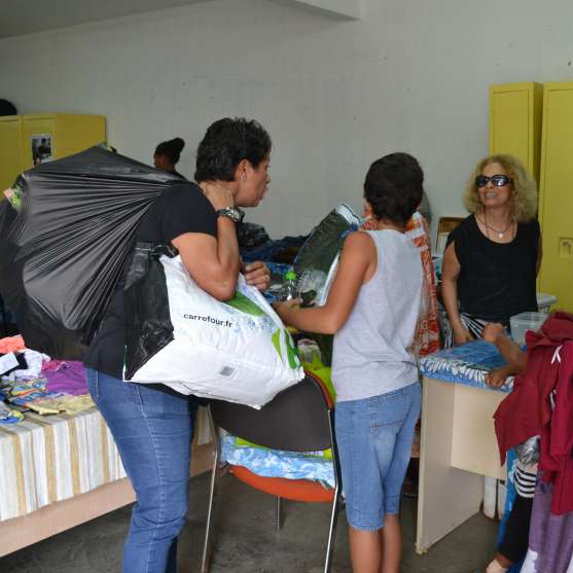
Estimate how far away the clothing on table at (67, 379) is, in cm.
251.2
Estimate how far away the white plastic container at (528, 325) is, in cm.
235.7
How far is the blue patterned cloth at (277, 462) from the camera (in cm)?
215.0
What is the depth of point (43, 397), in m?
2.340
